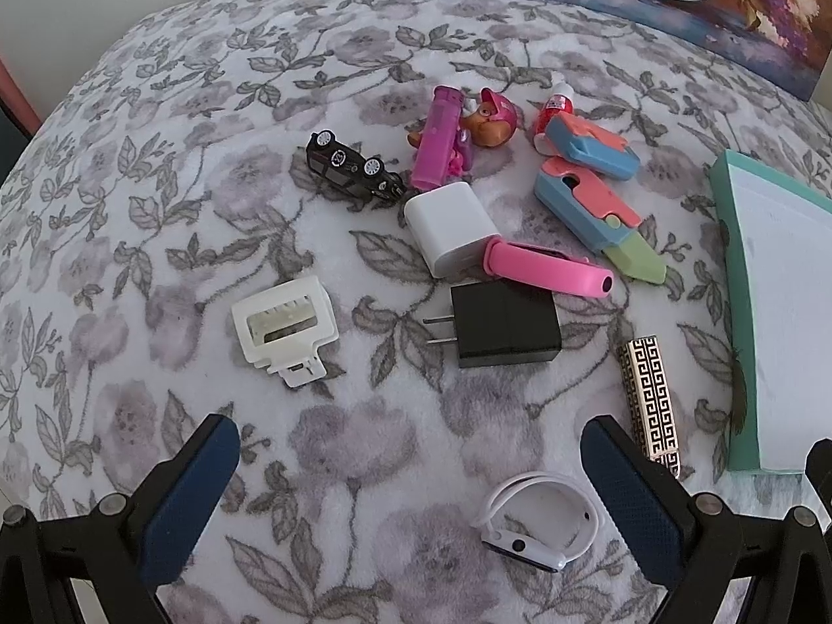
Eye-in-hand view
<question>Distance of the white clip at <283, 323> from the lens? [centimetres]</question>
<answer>20.5 centimetres</answer>
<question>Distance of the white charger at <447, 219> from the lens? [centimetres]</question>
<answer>21.6 centimetres</answer>
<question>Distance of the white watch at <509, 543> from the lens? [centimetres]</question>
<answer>14.7 centimetres</answer>
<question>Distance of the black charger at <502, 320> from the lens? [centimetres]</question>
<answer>19.1 centimetres</answer>
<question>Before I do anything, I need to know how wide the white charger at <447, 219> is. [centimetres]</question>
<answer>4.2 centimetres</answer>
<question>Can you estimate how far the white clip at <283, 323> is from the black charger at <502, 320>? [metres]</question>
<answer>0.111 metres</answer>
